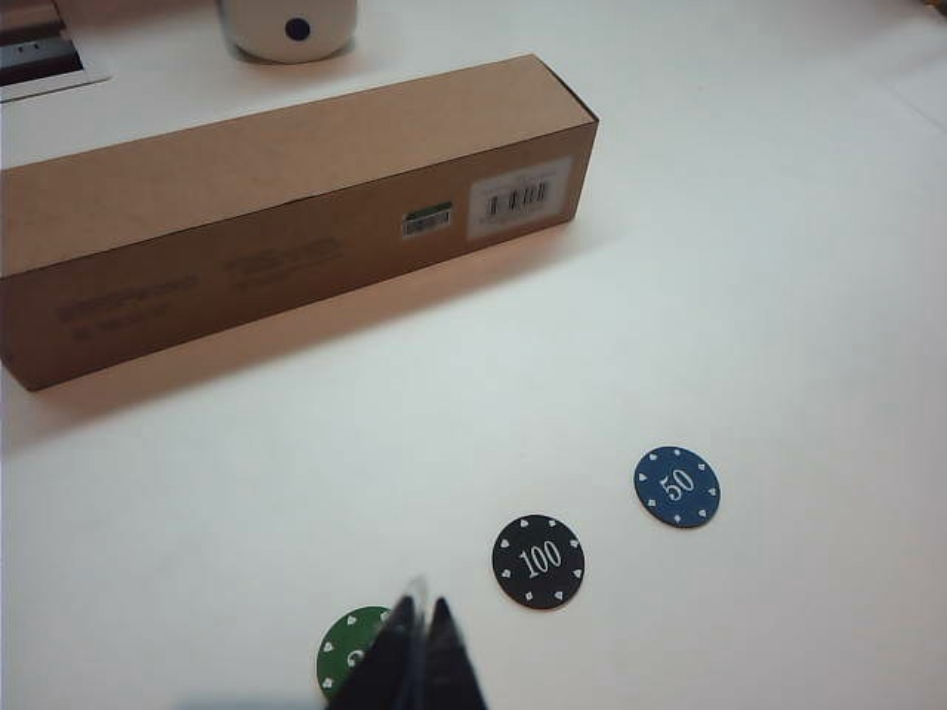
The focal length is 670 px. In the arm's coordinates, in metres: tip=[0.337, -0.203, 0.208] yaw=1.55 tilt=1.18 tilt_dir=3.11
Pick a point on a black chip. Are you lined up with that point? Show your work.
Black chip: at (537, 553)
Spot straight below the gripper: below the picture
Offset right in the picture ≈ 0.037 m
Offset up in the picture ≈ 0.082 m
Picture right, in the arm's axes = (cos(yaw), sin(yaw)) = (cos(1.55), sin(1.55)) = (0.021, 1.000)
Picture up, in the arm's axes = (-sin(yaw), cos(yaw)) = (-1.000, 0.021)
Move = offset right * picture right + offset up * picture up = 0.037 * (0.021, 1.000) + 0.082 * (-1.000, 0.021) = (-0.081, 0.039) m
Goal = tip + move = (0.337, -0.203) + (-0.081, 0.039) = (0.256, -0.164) m
Length of the move = sqrt((-0.081)^2 + 0.039^2) = 0.090 m
Lined up (within 0.02 m)? 0.090 >= 0.02, so no
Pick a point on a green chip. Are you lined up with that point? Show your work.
Green chip: at (346, 642)
Spot straight below the gripper: below the picture
Offset right in the picture ≈ -0.036 m
Offset up in the picture ≈ 0.044 m
Picture right, in the arm's axes = (cos(yaw), sin(yaw)) = (cos(1.55), sin(1.55)) = (0.021, 1.000)
Picture up, in the arm's axes = (-sin(yaw), cos(yaw)) = (-1.000, 0.021)
Move = offset right * picture right + offset up * picture up = -0.036 * (0.021, 1.000) + 0.044 * (-1.000, 0.021) = (-0.045, -0.035) m
Goal = tip + move = (0.337, -0.203) + (-0.045, -0.035) = (0.292, -0.238) m
Length of the move = sqrt((-0.045)^2 + (-0.035)^2) = 0.057 m
Lined up (within 0.02 m)? 0.057 >= 0.02, so no
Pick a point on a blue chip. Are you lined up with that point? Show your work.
Blue chip: at (675, 484)
Spot straight below the gripper: below the picture
Offset right in the picture ≈ 0.101 m
Offset up in the picture ≈ 0.117 m
Picture right, in the arm's axes = (cos(yaw), sin(yaw)) = (cos(1.55), sin(1.55)) = (0.021, 1.000)
Picture up, in the arm's axes = (-sin(yaw), cos(yaw)) = (-1.000, 0.021)
Move = offset right * picture right + offset up * picture up = 0.101 * (0.021, 1.000) + 0.117 * (-1.000, 0.021) = (-0.115, 0.103) m
Goal = tip + move = (0.337, -0.203) + (-0.115, 0.103) = (0.222, -0.100) m
Length of the move = sqrt((-0.115)^2 + 0.103^2) = 0.154 m
Lined up (within 0.02 m)? 0.154 >= 0.02, so no
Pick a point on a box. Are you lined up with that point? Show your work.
Box: at (150, 244)
Spot straight below the gripper: below the picture
Offset right in the picture ≈ -0.127 m
Offset up in the picture ≈ 0.174 m
Picture right, in the arm's axes = (cos(yaw), sin(yaw)) = (cos(1.55), sin(1.55)) = (0.021, 1.000)
Picture up, in the arm's axes = (-sin(yaw), cos(yaw)) = (-1.000, 0.021)
Move = offset right * picture right + offset up * picture up = -0.127 * (0.021, 1.000) + 0.174 * (-1.000, 0.021) = (-0.177, -0.123) m
Goal = tip + move = (0.337, -0.203) + (-0.177, -0.123) = (0.160, -0.326) m
Length of the move = sqrt((-0.177)^2 + (-0.123)^2) = 0.216 m
Lined up (within 0.02 m)? 0.216 >= 0.02, so no
